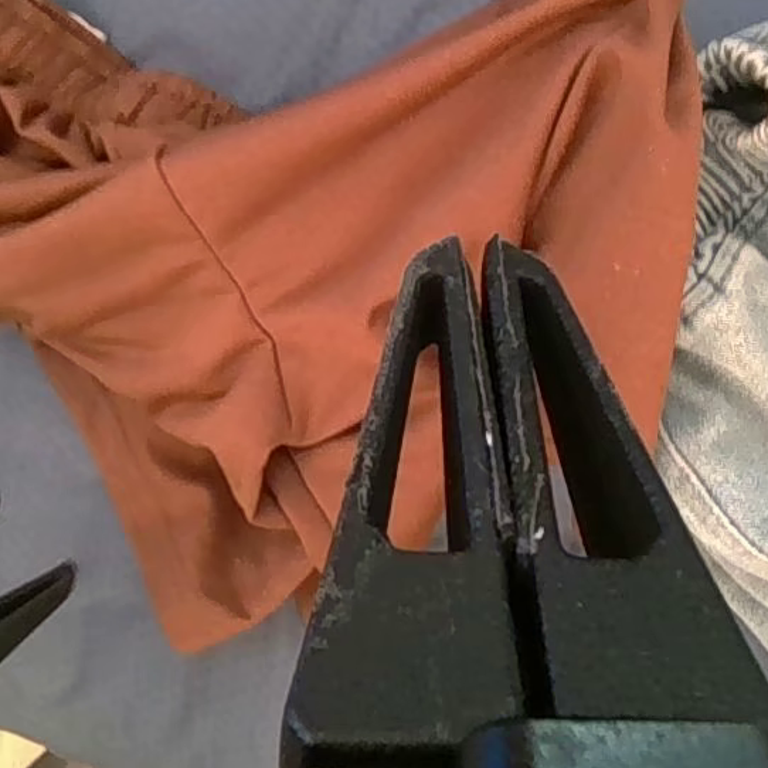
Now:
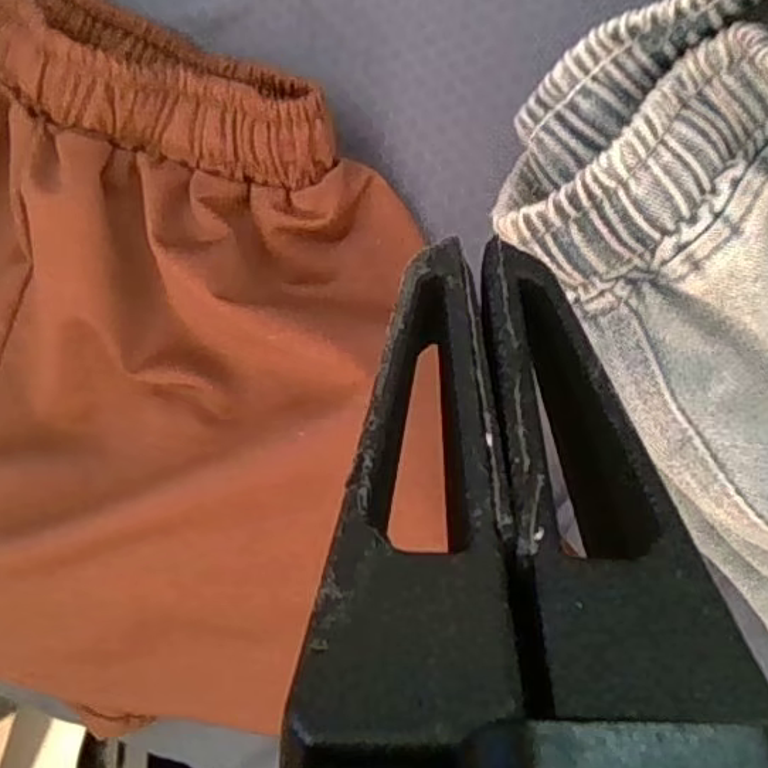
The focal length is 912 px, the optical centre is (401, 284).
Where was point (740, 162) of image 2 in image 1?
[720, 229]
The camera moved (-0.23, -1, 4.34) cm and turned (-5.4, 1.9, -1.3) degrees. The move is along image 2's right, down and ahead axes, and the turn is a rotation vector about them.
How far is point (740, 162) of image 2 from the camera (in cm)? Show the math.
In image 1: (720, 229)
Lens distortion: small
Without the rotation = (720, 229) rotated by (5.4, -1.9, 1.3) degrees = (691, 150)
Parallax in x = 691 − 740 = -49 px
Pixels from centre = 691 − 401 = 290 px
Depth = (focal length × move right − pixels from centre × move ahead) ÷ parallax = (912 × (-0.23) − 290 × 4.34) ÷ (-49) = (-209.76 − 1258.6) ÷ (-49) = -1468.36 ÷ (-49) = 30.0 cm
